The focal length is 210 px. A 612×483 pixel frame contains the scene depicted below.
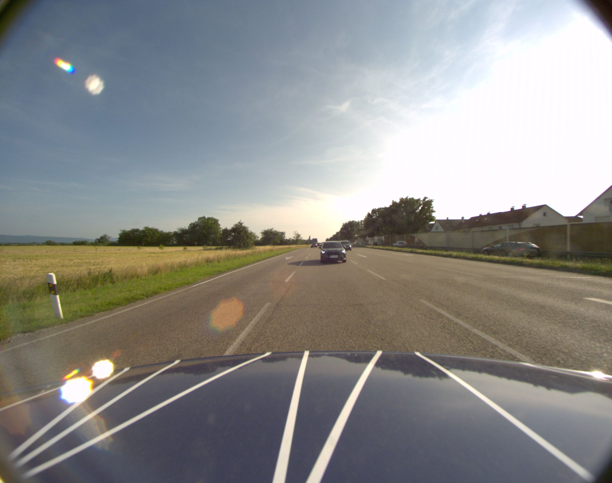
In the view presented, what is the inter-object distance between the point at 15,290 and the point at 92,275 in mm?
1925

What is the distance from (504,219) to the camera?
5040 cm

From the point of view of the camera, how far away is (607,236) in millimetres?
16419

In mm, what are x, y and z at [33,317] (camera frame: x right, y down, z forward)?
(-6993, 1873, 5497)

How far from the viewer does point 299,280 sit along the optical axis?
9.32 m

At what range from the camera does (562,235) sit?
766 inches

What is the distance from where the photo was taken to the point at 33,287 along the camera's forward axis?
25.9 ft

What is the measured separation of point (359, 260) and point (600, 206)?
45.1 metres

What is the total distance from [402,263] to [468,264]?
3369mm

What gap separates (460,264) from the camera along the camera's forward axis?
12.0 m

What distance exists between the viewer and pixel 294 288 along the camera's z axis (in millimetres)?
7787

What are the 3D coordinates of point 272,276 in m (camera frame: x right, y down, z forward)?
(-1.78, 1.66, 10.92)

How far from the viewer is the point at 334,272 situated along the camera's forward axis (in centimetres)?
1082

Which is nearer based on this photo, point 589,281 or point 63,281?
point 589,281

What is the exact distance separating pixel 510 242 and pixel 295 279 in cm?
2831

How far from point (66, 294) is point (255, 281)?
6.78 m

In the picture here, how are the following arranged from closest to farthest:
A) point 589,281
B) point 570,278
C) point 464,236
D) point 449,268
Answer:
point 589,281
point 570,278
point 449,268
point 464,236

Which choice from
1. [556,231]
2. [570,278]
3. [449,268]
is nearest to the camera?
[570,278]

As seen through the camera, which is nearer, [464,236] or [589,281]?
[589,281]

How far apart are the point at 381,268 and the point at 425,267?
2.39m

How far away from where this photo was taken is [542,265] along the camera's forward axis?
9.90 meters

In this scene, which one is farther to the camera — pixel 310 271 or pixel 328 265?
pixel 328 265

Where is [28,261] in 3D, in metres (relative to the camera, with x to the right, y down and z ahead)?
(-24.19, 1.54, 18.64)
